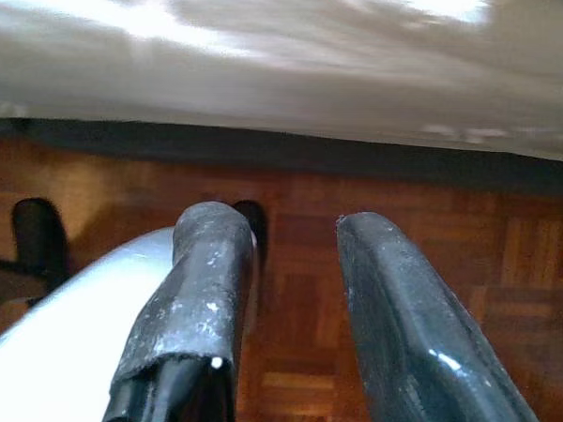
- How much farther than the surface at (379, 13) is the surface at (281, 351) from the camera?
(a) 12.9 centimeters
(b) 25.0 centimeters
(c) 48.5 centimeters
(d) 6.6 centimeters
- (c)
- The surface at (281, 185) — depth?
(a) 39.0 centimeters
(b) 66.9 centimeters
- (b)
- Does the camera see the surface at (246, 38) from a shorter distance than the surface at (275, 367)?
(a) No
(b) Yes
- (b)
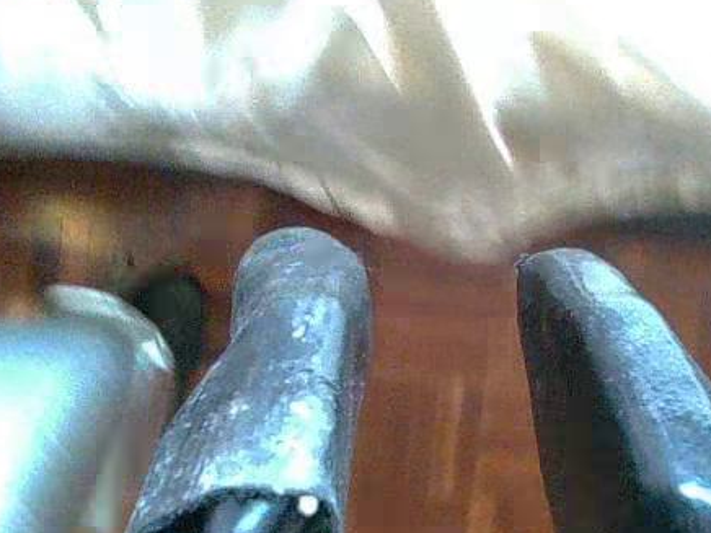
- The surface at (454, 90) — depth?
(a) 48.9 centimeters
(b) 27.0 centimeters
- (b)
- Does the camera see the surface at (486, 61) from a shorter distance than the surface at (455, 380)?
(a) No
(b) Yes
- (b)
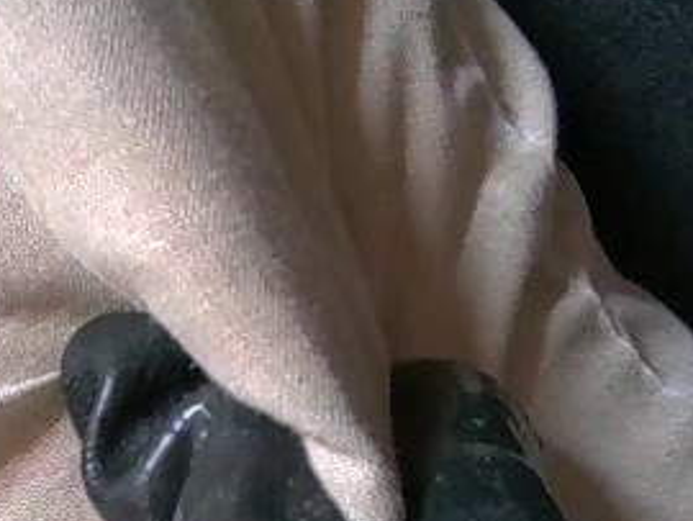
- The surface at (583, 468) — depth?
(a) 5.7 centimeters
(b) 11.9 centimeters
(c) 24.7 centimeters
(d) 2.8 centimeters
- (b)
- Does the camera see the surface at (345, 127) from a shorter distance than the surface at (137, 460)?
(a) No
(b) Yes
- (a)
